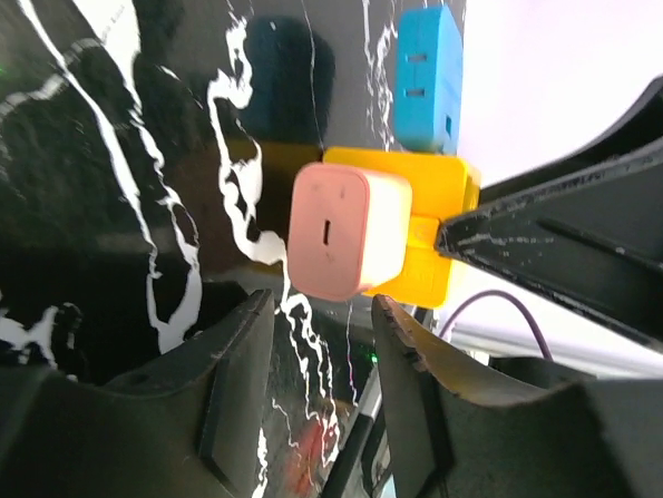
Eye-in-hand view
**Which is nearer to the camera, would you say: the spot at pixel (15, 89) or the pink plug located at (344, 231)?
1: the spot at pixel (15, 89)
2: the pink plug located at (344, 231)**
1

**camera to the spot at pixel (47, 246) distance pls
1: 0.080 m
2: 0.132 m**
1

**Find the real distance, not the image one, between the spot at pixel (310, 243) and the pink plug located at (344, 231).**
0.012 m

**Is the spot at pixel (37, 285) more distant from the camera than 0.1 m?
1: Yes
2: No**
2

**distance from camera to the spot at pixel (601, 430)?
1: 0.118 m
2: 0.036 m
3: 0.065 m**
2

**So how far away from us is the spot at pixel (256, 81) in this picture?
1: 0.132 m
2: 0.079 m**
1

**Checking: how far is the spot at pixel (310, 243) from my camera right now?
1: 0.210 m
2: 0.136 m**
2

